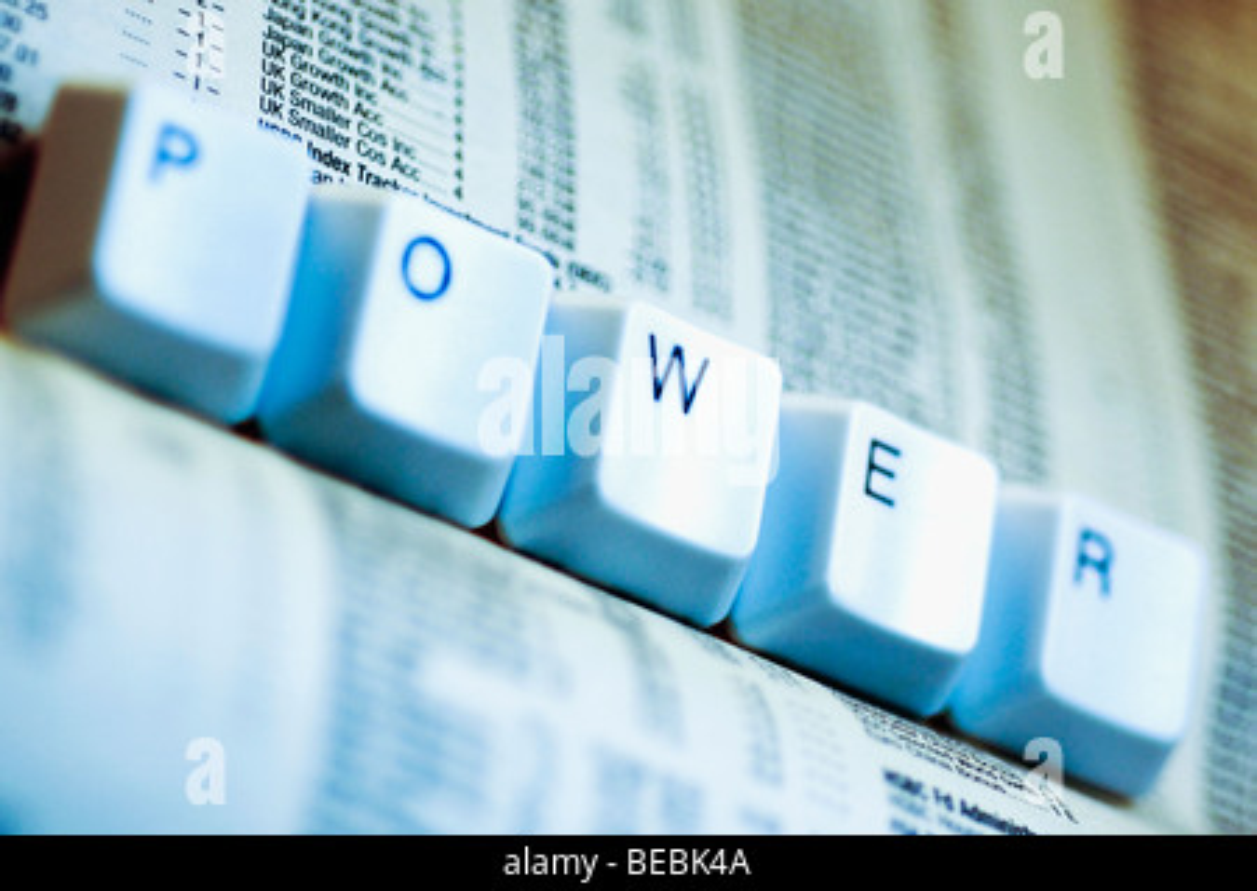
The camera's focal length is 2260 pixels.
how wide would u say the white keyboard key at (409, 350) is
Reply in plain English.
The white keyboard key at (409, 350) measures 1.7 cm across.
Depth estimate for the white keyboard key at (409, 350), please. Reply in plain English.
The camera's distance to the white keyboard key at (409, 350) comes out to 11.9 cm.
